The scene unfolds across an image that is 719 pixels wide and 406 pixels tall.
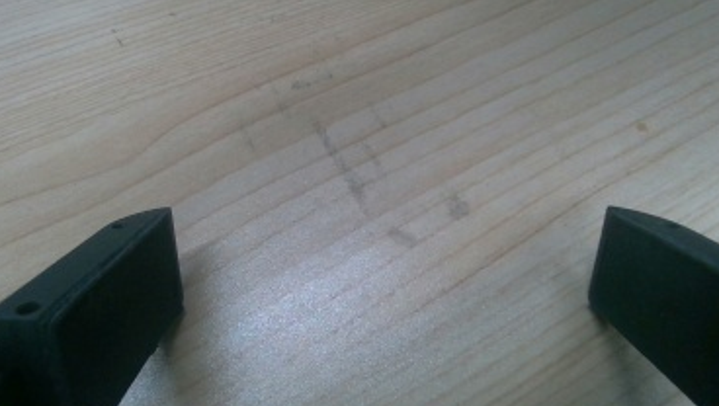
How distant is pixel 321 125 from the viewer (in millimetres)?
144

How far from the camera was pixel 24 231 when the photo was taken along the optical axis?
0.122 metres

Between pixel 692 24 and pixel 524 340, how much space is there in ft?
0.499

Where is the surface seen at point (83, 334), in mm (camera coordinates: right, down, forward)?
(-39, 19, 57)

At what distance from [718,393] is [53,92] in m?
0.193

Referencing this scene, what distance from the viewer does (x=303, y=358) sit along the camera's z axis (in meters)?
0.115

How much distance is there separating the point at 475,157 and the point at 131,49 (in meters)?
0.130

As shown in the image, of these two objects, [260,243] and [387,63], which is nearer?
[260,243]

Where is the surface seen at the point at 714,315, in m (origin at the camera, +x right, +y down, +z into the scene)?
(0.058, 0.018, 0.072)

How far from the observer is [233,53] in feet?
0.503

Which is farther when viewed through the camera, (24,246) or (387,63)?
(387,63)

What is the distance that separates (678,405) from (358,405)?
0.087 meters

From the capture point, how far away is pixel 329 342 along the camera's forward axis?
4.61 inches

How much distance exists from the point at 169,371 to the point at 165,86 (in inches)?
3.74

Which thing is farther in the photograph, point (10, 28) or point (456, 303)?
point (10, 28)

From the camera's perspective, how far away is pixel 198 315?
0.383 feet

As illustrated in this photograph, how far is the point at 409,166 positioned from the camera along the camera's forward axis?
0.140m

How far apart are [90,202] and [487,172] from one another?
5.00 inches

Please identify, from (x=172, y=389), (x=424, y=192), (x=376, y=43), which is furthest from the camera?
(x=376, y=43)

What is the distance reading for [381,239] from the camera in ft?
0.426

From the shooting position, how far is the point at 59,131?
13.5 cm

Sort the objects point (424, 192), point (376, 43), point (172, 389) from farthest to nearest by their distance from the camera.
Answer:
point (376, 43) > point (424, 192) > point (172, 389)

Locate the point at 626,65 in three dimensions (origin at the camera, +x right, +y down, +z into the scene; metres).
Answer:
(0.102, -0.053, 0.165)
